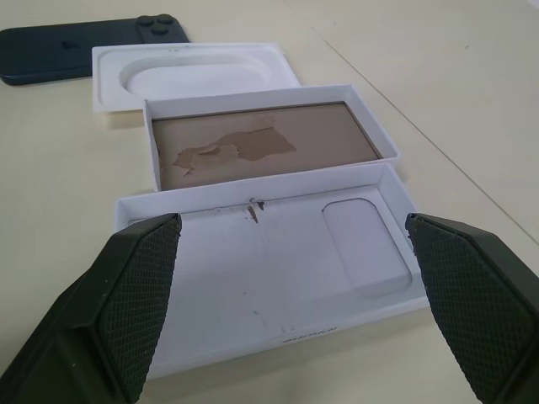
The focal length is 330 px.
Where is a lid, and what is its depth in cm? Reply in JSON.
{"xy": [131, 73], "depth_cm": 29.2}
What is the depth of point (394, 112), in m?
0.291
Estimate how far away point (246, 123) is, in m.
0.263
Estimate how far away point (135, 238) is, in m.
0.075
